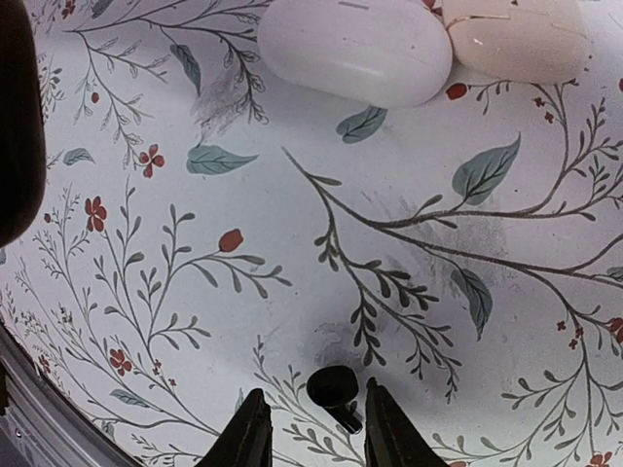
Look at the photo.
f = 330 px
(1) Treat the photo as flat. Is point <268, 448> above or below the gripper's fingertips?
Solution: Below.
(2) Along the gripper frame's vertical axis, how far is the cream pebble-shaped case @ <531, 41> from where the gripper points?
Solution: 11 centimeters up.
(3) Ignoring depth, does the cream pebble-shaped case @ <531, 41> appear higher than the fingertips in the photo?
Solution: Yes.
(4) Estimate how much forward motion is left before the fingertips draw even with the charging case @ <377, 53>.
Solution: 4 centimeters.
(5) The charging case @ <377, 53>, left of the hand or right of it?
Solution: Right.
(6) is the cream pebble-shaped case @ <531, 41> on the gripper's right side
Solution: Yes.
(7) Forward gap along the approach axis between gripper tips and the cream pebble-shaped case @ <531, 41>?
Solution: 3 centimeters.
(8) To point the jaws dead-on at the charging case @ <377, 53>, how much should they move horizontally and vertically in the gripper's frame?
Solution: 2 centimeters right, 10 centimeters up.
